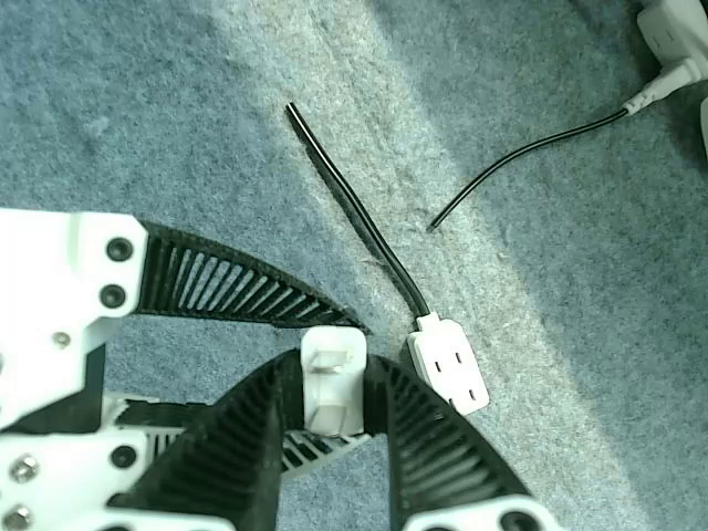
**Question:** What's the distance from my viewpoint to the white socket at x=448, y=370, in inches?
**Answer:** 10.3 in

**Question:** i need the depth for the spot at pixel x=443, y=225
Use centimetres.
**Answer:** 27.1 cm

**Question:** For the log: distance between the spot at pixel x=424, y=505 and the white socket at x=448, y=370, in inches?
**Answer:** 7.4 in

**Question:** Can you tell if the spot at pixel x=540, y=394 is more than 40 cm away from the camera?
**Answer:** no

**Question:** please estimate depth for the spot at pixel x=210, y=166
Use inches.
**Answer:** 9.7 in

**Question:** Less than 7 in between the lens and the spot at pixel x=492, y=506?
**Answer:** yes

